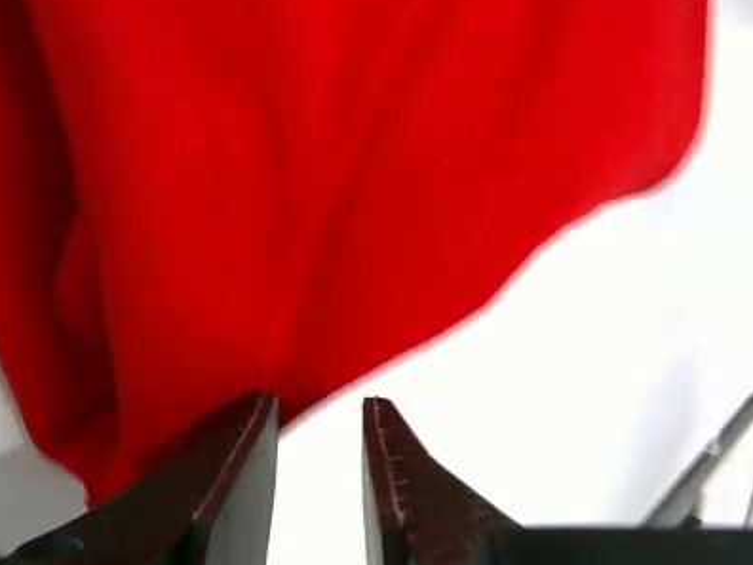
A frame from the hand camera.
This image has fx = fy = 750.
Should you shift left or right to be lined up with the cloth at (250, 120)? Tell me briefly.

Pretty sure it's left.

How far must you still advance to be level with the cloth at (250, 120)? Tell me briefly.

4 cm more.

